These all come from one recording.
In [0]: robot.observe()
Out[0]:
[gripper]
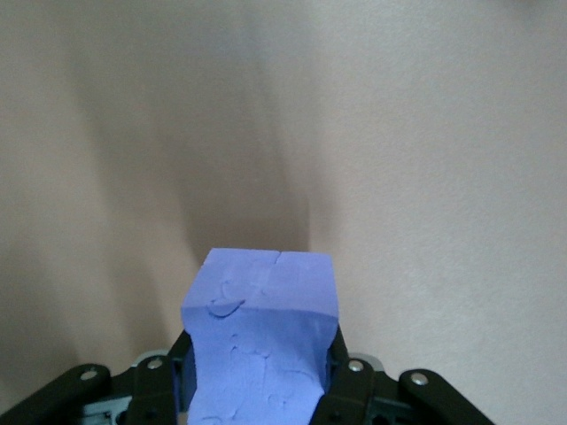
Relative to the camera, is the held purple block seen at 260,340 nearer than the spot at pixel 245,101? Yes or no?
yes

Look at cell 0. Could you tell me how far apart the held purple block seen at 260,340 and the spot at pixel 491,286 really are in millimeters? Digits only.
153

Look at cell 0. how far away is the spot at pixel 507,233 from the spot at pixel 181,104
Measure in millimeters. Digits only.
207

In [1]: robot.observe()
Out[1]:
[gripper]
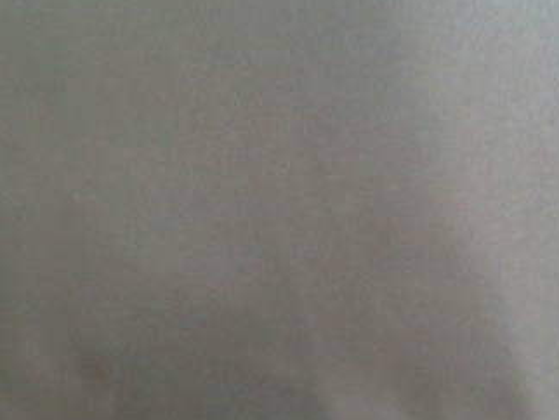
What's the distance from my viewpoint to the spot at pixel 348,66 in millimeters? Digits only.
205

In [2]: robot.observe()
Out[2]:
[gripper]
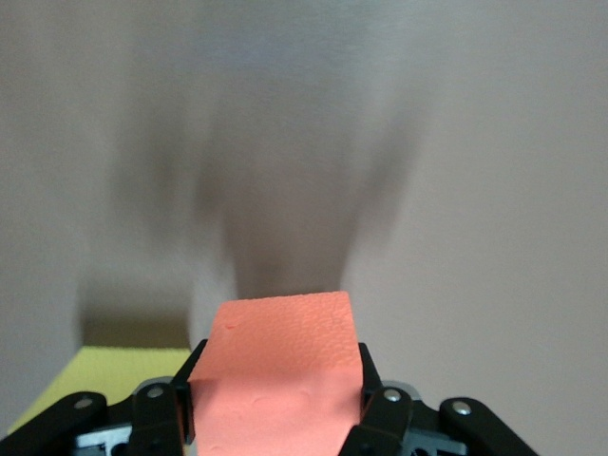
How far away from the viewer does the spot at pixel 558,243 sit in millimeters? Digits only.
208

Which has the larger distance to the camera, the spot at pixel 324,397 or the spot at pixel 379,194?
spot at pixel 379,194

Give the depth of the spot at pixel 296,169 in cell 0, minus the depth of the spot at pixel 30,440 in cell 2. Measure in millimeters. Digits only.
114

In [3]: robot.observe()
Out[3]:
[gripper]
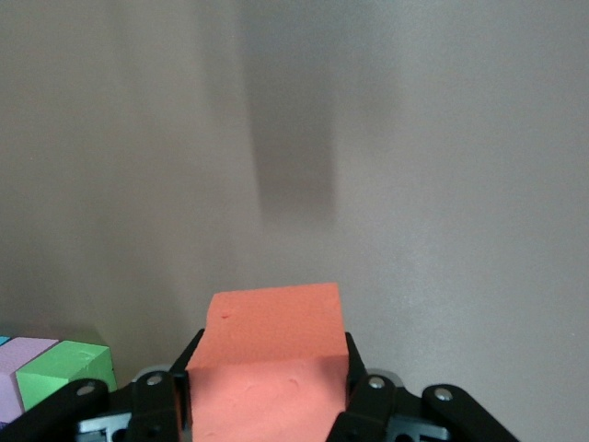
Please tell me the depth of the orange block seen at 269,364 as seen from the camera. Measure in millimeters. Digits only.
122

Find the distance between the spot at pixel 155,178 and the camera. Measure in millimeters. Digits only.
326

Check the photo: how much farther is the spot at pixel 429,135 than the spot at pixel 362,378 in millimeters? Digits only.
151

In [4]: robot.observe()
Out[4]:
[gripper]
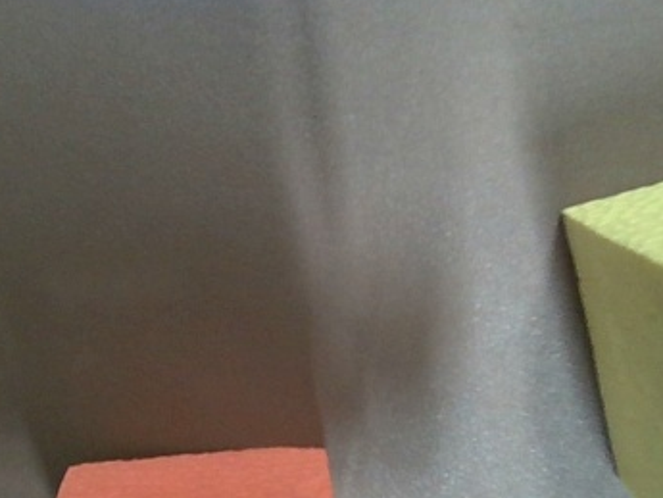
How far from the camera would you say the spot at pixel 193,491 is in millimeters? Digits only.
152

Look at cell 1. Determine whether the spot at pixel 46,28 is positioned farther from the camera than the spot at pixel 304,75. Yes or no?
yes

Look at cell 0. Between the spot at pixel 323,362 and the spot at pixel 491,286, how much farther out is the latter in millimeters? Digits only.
78

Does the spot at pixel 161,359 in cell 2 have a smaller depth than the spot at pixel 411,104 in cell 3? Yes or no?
yes

